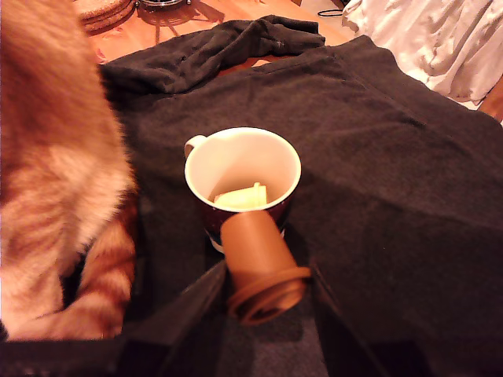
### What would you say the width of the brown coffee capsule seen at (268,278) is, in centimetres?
2.3cm

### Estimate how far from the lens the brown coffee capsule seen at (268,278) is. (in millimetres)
110mm

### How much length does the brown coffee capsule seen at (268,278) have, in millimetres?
39mm

